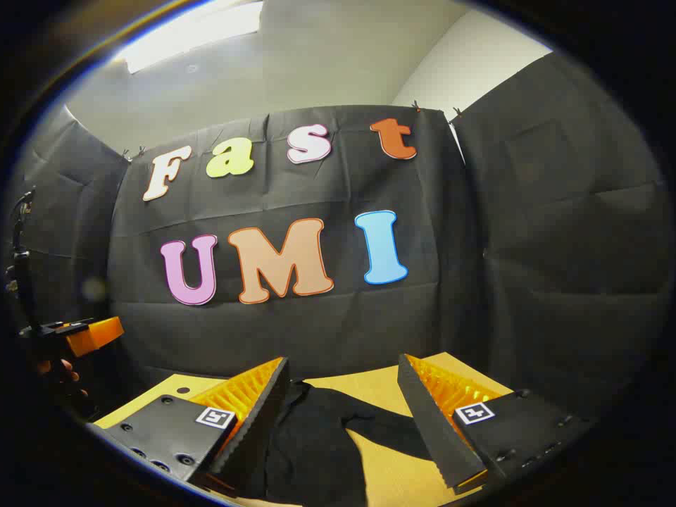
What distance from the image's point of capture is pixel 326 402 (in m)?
0.515

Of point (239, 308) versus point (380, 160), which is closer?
point (239, 308)

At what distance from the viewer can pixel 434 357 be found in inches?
29.29

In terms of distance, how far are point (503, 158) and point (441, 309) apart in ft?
2.718

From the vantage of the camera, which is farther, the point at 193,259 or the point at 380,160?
the point at 380,160

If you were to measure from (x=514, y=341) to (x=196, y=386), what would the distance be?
130.6 cm

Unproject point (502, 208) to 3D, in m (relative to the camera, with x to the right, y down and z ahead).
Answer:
(0.723, -0.250, 0.826)

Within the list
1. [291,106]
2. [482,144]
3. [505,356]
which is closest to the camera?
[505,356]

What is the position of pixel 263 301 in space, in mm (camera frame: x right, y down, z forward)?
(-276, 193, 806)

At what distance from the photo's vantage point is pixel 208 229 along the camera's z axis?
2.758 feet

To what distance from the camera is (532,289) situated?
2.222 feet

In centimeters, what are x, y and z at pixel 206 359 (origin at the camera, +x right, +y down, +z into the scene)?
(-52.3, 45.9, 71.6)

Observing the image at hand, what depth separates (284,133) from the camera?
0.982 meters

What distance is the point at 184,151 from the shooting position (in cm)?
91.2

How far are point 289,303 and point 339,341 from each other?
0.244 metres

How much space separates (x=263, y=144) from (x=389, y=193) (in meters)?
0.641

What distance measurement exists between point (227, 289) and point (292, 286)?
257 millimetres

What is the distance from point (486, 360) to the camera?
0.803 metres

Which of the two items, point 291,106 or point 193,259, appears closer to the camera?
point 193,259

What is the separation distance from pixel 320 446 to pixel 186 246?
0.914 m

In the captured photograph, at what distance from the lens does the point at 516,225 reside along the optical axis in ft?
2.511

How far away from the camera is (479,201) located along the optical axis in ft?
3.073

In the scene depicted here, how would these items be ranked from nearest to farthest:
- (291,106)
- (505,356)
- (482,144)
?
(505,356) → (482,144) → (291,106)
